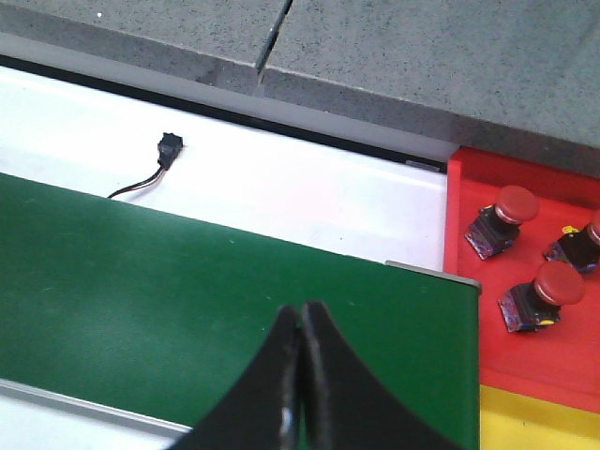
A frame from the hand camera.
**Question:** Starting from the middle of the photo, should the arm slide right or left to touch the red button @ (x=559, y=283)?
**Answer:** right

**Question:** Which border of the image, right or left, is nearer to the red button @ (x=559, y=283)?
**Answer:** right

